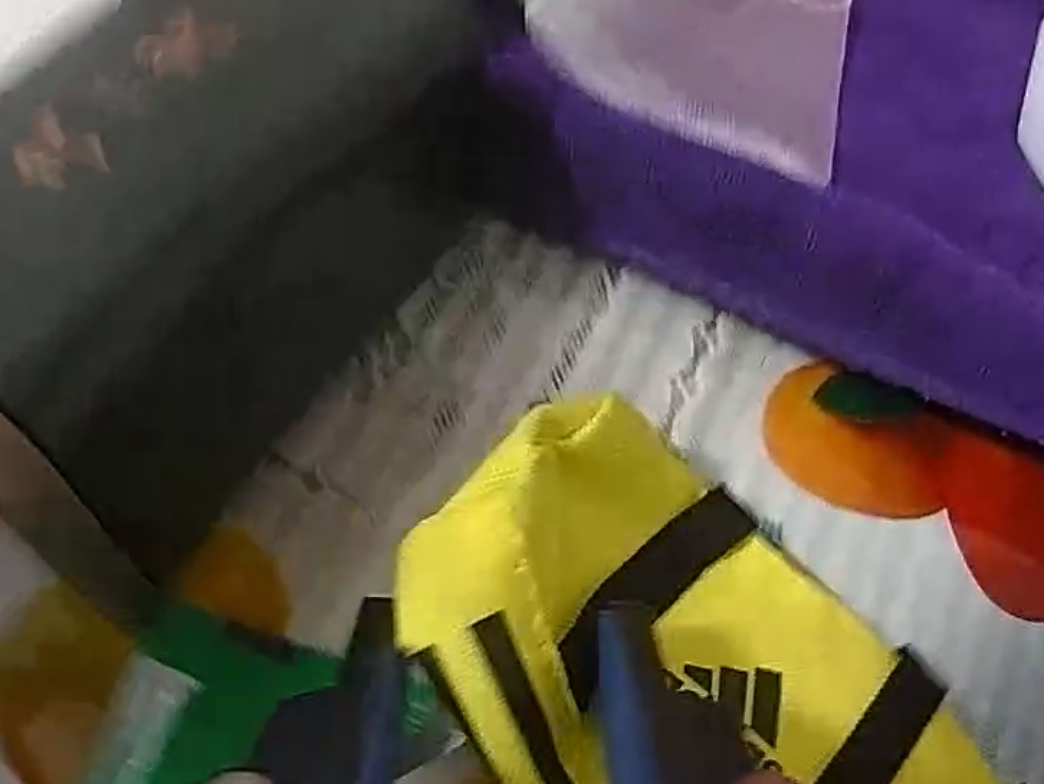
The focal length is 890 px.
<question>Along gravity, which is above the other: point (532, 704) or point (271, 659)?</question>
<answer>point (532, 704)</answer>
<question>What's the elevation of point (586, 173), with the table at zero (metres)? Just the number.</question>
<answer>0.024</answer>
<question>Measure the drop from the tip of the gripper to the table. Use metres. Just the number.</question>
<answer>0.024</answer>
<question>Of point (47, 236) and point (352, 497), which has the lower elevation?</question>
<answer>point (352, 497)</answer>
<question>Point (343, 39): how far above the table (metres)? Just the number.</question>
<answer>0.062</answer>
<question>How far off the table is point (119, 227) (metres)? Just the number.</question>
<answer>0.062</answer>
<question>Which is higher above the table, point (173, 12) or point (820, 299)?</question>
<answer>point (173, 12)</answer>
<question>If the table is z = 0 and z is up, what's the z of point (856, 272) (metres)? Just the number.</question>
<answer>0.029</answer>
